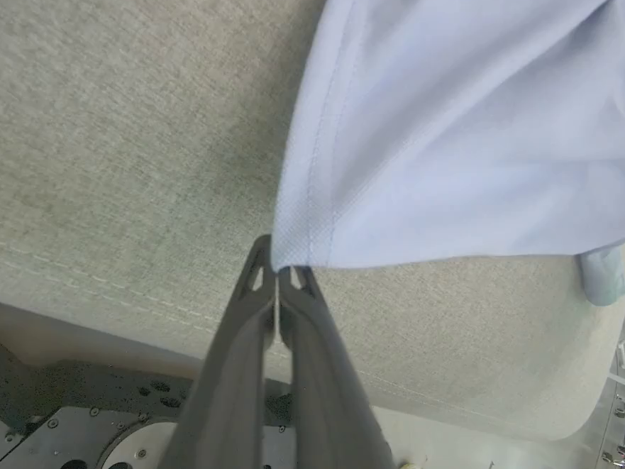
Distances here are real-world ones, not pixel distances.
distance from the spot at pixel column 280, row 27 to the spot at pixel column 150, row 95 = 5.2 centimeters
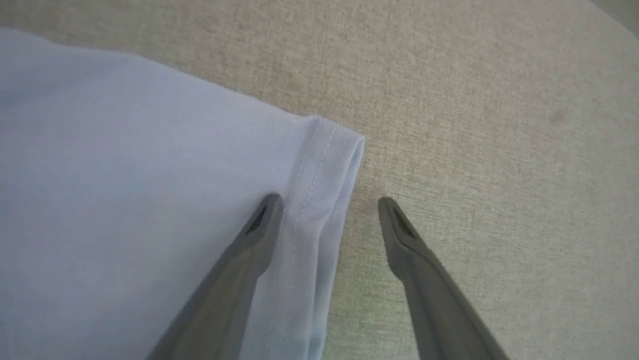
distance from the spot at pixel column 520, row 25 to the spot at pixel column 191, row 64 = 17.3 centimeters
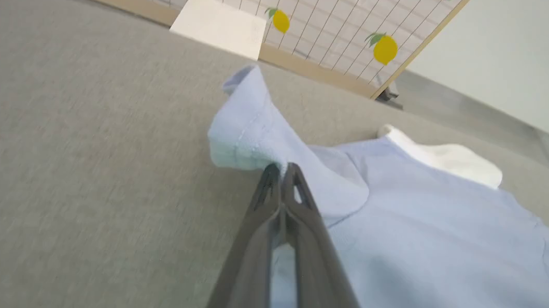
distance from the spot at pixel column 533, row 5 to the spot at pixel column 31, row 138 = 130.1 centimeters
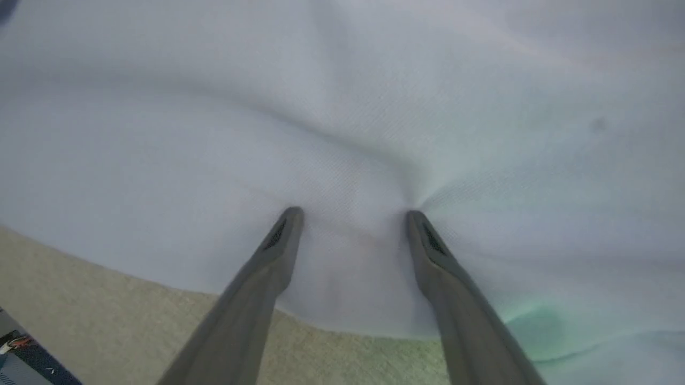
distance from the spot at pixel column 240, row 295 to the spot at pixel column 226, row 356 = 1.5 centimeters
